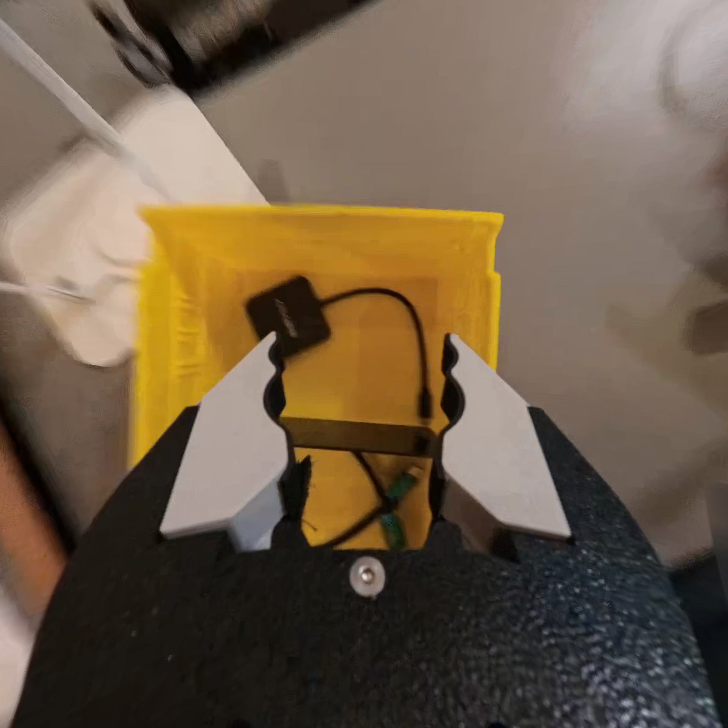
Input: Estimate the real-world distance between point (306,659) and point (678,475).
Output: 38.3 cm.
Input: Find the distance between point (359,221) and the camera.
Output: 18.4 cm.
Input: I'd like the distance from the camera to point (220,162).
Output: 27.3 cm.
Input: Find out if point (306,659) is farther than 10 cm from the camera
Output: Nope.
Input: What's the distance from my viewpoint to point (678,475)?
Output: 27.8 cm.
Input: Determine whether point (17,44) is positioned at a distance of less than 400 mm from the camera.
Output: Yep.
